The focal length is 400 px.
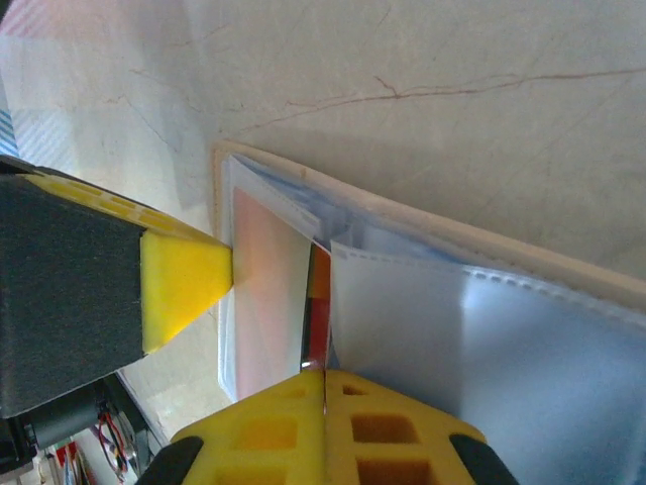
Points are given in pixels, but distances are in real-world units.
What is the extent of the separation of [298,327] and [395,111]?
65mm

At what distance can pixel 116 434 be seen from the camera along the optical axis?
366 mm

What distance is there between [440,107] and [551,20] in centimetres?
2.3

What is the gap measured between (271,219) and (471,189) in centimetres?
6.1

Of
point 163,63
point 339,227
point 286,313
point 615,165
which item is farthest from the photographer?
point 163,63

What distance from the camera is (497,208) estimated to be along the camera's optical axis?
78 mm

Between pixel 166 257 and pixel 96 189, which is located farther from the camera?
pixel 96 189

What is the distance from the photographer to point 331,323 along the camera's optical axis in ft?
0.30

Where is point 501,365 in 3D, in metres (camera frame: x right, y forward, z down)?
(0.031, 0.067, 0.021)

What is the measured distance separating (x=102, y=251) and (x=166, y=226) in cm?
2.3

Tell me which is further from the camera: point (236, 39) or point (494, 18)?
point (236, 39)

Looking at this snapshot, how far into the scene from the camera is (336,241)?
87 mm

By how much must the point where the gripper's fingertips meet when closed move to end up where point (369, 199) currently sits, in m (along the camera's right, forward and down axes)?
(0.011, 0.006, -0.046)

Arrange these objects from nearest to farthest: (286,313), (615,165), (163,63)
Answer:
(615,165), (286,313), (163,63)

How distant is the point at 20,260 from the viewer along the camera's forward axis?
0.294 ft

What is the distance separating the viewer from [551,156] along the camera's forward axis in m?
0.07

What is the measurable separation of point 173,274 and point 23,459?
338 mm

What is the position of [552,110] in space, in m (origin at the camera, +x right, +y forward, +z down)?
(0.040, 0.067, -0.023)

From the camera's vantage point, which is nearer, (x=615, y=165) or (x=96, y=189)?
(x=615, y=165)

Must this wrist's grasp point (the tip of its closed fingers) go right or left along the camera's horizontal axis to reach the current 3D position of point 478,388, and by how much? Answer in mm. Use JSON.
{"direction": "right", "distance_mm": 27}

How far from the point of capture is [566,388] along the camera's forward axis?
0.204 feet

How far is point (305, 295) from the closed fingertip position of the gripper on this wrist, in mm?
29

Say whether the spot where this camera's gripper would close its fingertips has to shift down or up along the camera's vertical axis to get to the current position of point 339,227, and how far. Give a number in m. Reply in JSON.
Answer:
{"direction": "up", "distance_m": 0.039}

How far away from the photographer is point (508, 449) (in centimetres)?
6.9

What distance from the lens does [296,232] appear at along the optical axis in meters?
0.11

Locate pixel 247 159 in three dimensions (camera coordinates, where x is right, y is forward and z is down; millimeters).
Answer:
(-23, 131, -28)

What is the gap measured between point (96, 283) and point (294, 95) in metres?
0.07
